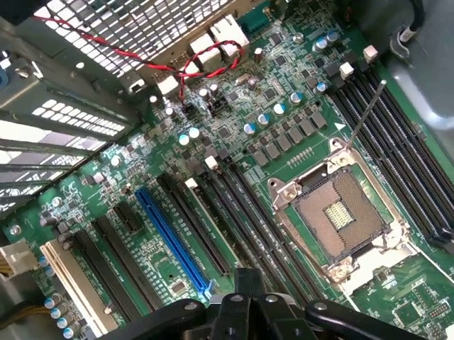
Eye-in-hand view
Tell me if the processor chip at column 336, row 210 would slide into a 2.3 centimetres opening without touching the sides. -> no
